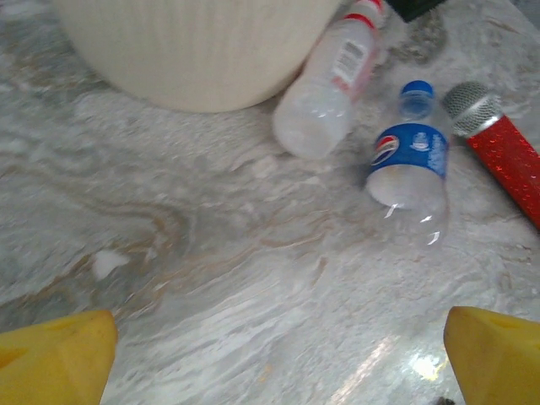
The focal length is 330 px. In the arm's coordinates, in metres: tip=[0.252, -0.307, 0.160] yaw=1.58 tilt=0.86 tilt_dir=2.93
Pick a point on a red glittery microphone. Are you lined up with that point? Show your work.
Red glittery microphone: at (502, 155)
Where the gripper would land if lowered straight down: (225, 333)
Offset right in the picture ~ 0.237 m
Offset up in the picture ~ 0.151 m
Picture right, in the arm's axes = (cos(yaw), sin(yaw)) = (cos(1.58), sin(1.58)) = (-0.009, 1.000)
Picture up, in the arm's axes = (-sin(yaw), cos(yaw)) = (-1.000, -0.009)
Move = offset right * picture right + offset up * picture up = 0.237 * (-0.009, 1.000) + 0.151 * (-1.000, -0.009) = (-0.153, 0.236) m
New position = tip + move = (0.252, -0.307) + (-0.153, 0.236) = (0.099, -0.071) m
Length of the move = sqrt((-0.153)**2 + 0.236**2) = 0.281 m
Lined up (within 0.02 m)? 0.281 >= 0.02, so no
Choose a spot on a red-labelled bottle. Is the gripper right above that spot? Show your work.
Red-labelled bottle: at (331, 94)
Where the gripper would land if lowered straight down: (225, 333)
Offset right in the picture ~ 0.056 m
Offset up in the picture ~ 0.152 m
Picture right, in the arm's axes = (cos(yaw), sin(yaw)) = (cos(1.58), sin(1.58)) = (-0.009, 1.000)
Picture up, in the arm's axes = (-sin(yaw), cos(yaw)) = (-1.000, -0.009)
Move = offset right * picture right + offset up * picture up = 0.056 * (-0.009, 1.000) + 0.152 * (-1.000, -0.009) = (-0.153, 0.055) m
New position = tip + move = (0.252, -0.307) + (-0.153, 0.055) = (0.099, -0.252) m
Length of the move = sqrt((-0.153)**2 + 0.055**2) = 0.163 m
Lined up (within 0.02 m)? 0.163 >= 0.02, so no
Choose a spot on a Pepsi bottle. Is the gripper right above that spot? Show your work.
Pepsi bottle: at (411, 164)
Where the gripper would land if lowered straight down: (225, 333)
Offset right in the picture ~ 0.119 m
Offset up in the picture ~ 0.111 m
Picture right, in the arm's axes = (cos(yaw), sin(yaw)) = (cos(1.58), sin(1.58)) = (-0.009, 1.000)
Picture up, in the arm's axes = (-sin(yaw), cos(yaw)) = (-1.000, -0.009)
Move = offset right * picture right + offset up * picture up = 0.119 * (-0.009, 1.000) + 0.111 * (-1.000, -0.009) = (-0.112, 0.118) m
New position = tip + move = (0.252, -0.307) + (-0.112, 0.118) = (0.140, -0.189) m
Length of the move = sqrt((-0.112)**2 + 0.118**2) = 0.163 m
Lined up (within 0.02 m)? 0.163 >= 0.02, so no
